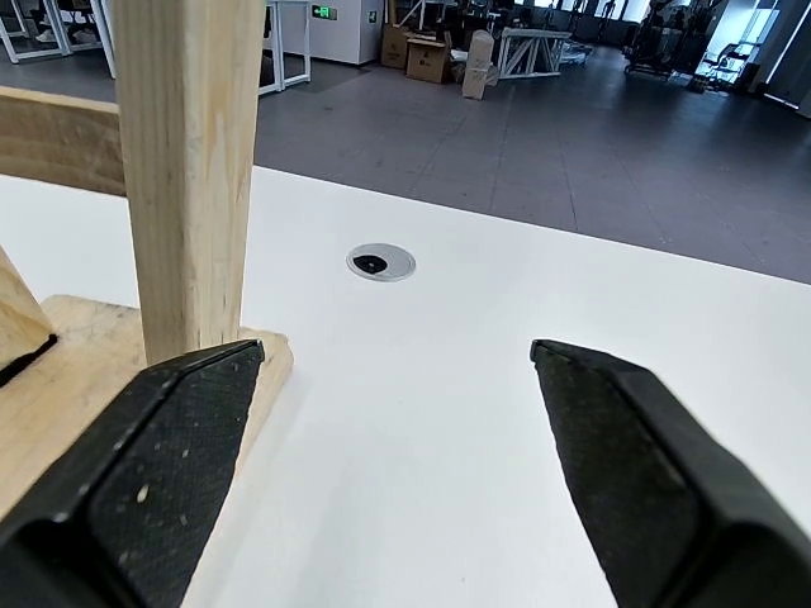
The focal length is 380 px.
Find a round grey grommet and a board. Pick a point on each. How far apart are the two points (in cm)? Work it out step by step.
Round grey grommet: at (379, 264), depth ≈ 32.3 cm
Board: at (77, 380), depth ≈ 18.0 cm
Offset in the image plane ≈ 15.4 cm
Depth offset = 32.3 − 18.0 = 14.3 cm
Distance = √(offset in the image plane² + depth offset²) = √(15.4² + 14.3²) = 21.0 cm
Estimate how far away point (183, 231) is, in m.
0.117
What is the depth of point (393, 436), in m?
0.206
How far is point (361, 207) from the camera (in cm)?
39.9
